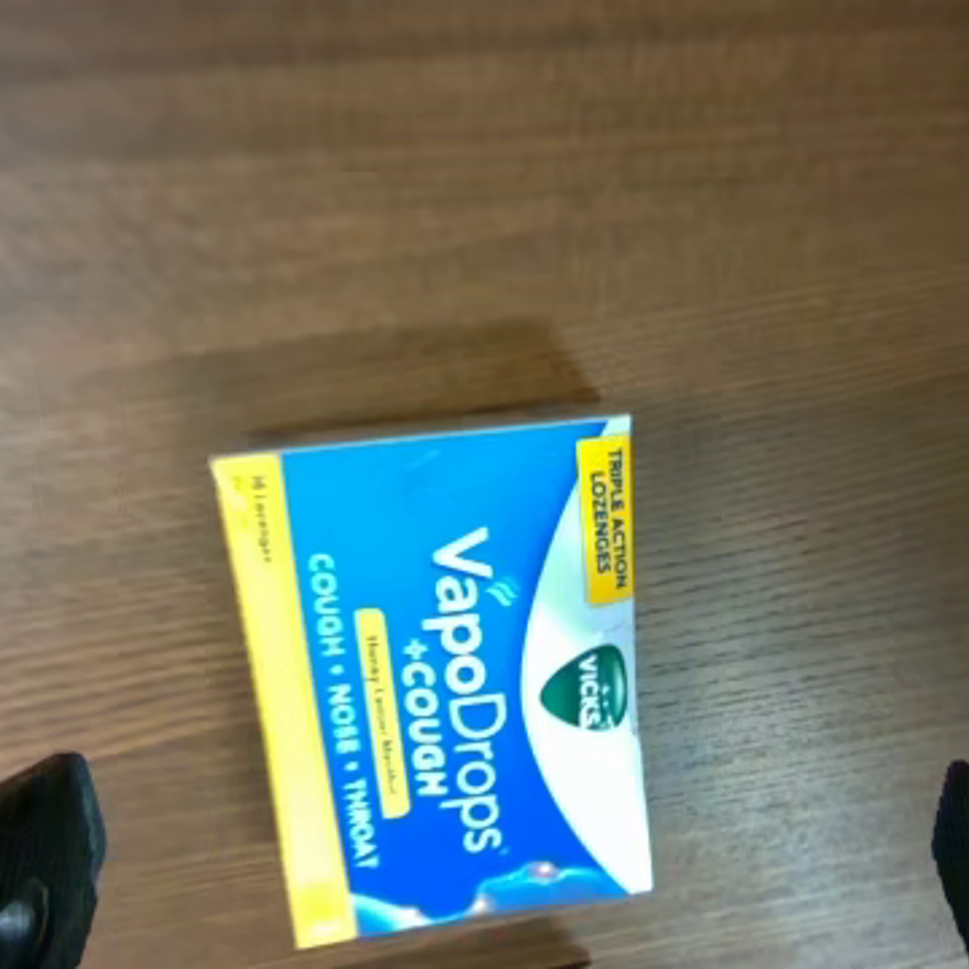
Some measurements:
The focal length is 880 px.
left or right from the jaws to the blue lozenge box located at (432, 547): left
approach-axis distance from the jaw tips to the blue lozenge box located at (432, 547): 0.08 metres
